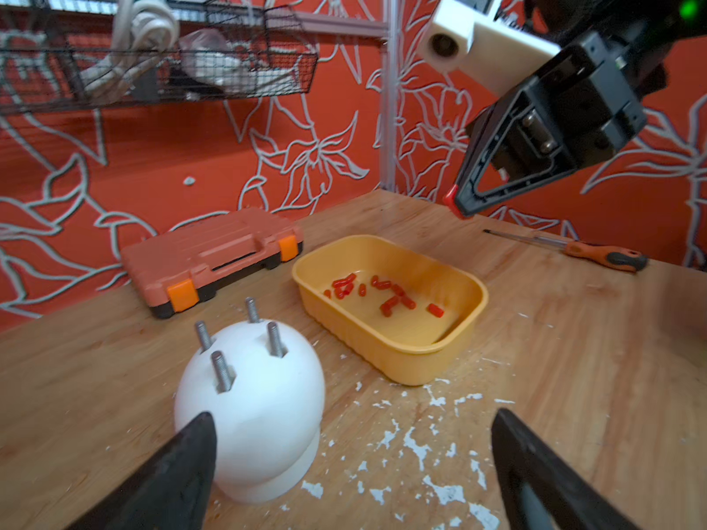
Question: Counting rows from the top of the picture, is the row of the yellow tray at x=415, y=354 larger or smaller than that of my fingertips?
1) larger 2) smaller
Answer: 2

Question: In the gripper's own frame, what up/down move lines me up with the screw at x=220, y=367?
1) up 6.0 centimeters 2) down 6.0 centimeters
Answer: 2

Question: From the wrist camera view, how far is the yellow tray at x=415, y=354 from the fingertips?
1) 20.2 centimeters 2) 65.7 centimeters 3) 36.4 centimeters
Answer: 1

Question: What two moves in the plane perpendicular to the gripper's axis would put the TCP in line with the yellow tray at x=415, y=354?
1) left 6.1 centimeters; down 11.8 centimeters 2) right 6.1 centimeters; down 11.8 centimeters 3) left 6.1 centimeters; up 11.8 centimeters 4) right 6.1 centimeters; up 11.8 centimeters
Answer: 2

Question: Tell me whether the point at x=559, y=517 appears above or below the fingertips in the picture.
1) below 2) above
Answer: 1

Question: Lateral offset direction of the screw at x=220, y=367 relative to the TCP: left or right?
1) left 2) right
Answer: 1

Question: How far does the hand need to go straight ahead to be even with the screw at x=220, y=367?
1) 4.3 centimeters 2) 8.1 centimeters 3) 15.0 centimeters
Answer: 2

